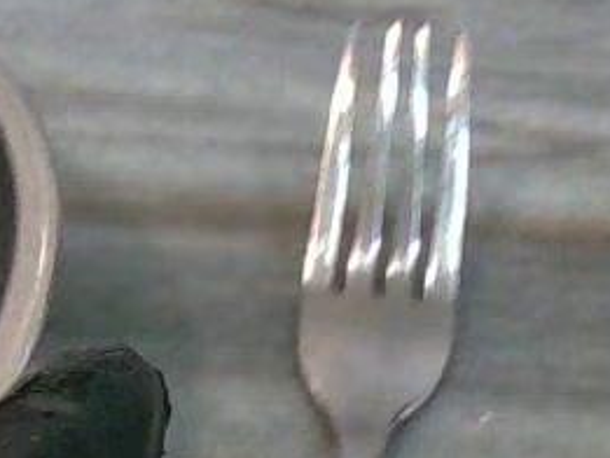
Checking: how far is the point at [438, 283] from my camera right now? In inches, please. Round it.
around 6 in
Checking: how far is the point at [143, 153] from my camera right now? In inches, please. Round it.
around 7 in
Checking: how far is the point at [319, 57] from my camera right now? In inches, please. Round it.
around 8 in
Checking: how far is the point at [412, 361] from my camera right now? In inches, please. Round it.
around 5 in
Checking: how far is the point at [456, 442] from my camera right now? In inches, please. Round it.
around 5 in
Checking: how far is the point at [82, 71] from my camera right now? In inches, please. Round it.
around 8 in
